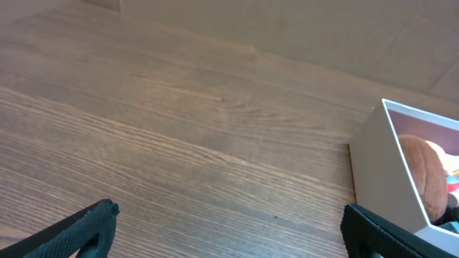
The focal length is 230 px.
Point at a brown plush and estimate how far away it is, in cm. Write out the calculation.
Position in the image: (421, 157)
Edge pixels: (414, 136), (443, 213)
Size in the image = sqrt((443 - 414)**2 + (213 - 136)**2) = 82 px
Actual size ~ 8.6 cm
Depth = focal length * actual size / size in the image = 230 * 8.6 / 82 = 24.1 cm
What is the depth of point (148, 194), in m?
0.260
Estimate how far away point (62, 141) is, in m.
0.291
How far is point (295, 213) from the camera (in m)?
0.275
